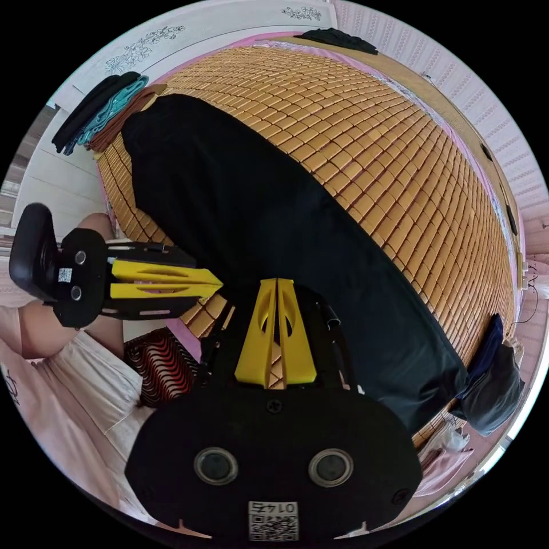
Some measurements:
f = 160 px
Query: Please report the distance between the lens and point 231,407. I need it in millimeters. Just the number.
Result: 43
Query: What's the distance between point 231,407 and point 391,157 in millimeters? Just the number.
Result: 432
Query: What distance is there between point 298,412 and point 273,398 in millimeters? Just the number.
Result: 10
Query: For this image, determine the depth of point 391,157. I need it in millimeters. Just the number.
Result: 223
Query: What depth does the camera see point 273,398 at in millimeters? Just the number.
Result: 46
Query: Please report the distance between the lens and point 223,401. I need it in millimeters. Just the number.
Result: 45
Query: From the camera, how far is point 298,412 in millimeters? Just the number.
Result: 42
